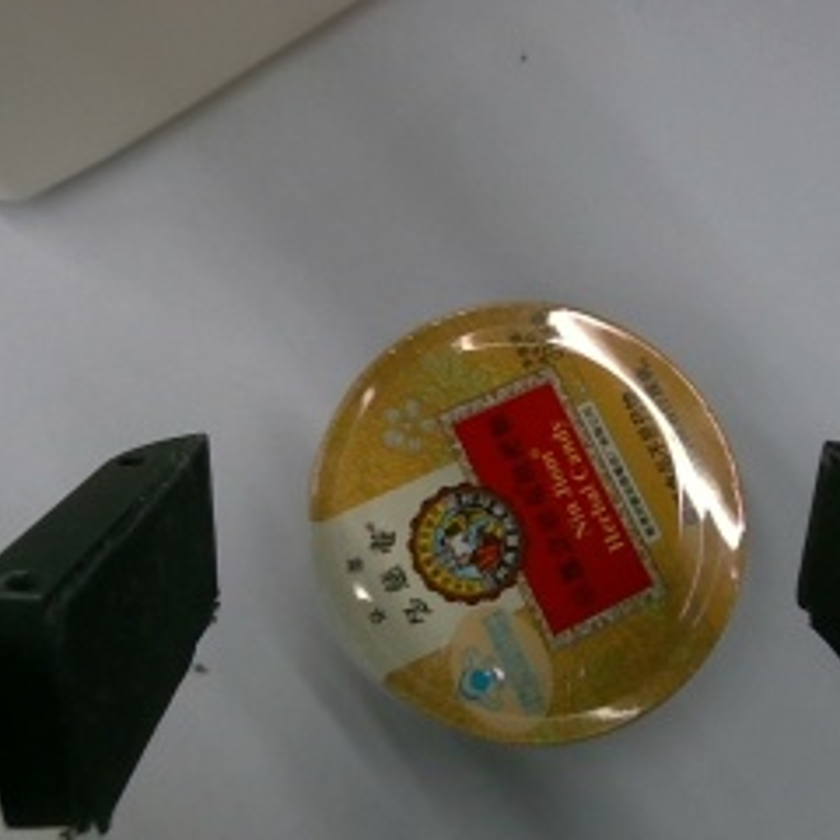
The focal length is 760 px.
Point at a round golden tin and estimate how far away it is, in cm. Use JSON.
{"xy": [530, 526], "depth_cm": 12.2}
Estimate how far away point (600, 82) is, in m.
0.170
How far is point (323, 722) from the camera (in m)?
0.135
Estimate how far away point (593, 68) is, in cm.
17.1
